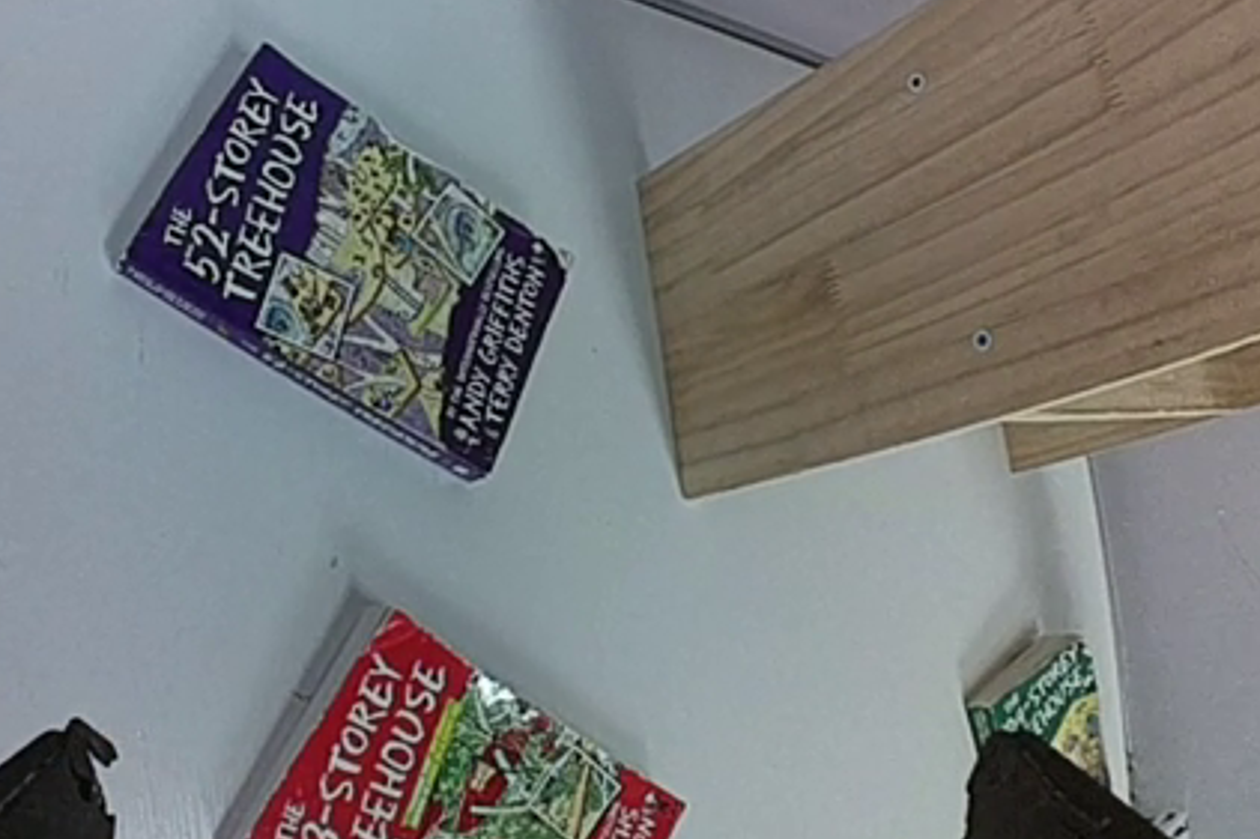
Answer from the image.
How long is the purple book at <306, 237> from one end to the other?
19.4 cm.
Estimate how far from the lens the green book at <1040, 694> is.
67.2 cm.
